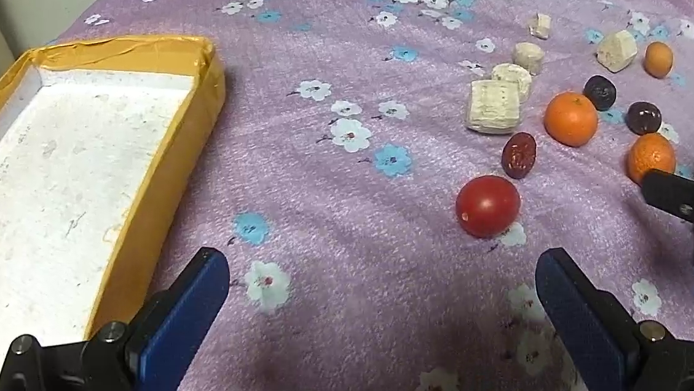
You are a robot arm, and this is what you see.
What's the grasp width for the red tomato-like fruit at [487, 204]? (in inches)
Somewhere near 1 inch.
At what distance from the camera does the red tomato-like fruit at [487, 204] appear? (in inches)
Roughly 6 inches.
